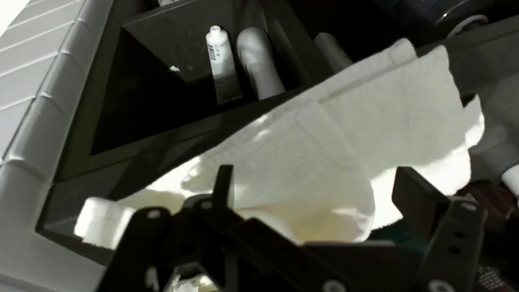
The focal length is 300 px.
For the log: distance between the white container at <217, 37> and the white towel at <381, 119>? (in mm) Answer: 299
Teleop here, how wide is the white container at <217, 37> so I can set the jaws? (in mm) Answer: 35
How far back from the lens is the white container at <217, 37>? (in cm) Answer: 41.0
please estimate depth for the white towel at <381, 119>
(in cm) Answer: 17.6
